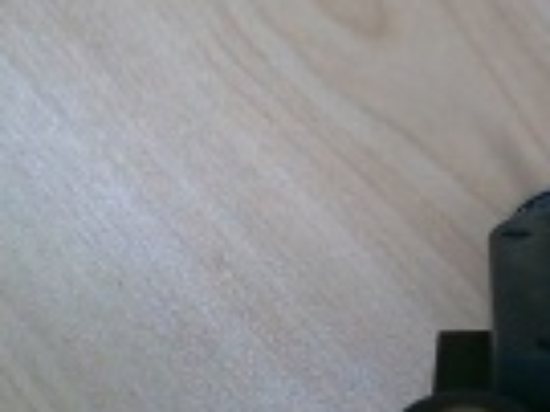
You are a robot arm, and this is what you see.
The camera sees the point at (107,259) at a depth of 0.138m.
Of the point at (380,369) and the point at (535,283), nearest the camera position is the point at (535,283).
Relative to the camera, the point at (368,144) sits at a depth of 0.128m.
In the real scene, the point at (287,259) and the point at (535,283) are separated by 0.052m, point to point.
